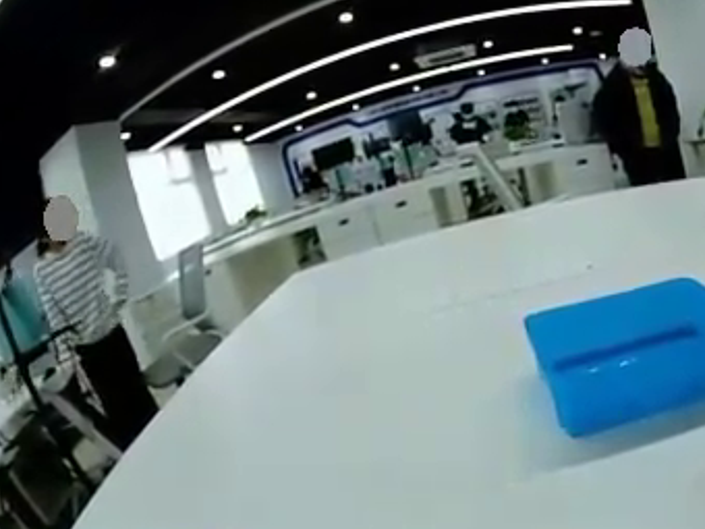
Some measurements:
Input: Pixel (222, 59) is how far from the camera in feet?
Output: 13.5 ft
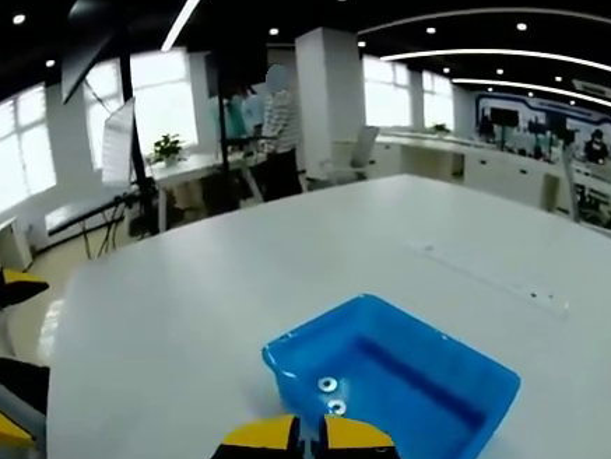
Input: Pixel (160, 246) is how far from the camera in feet?
Output: 1.9 ft
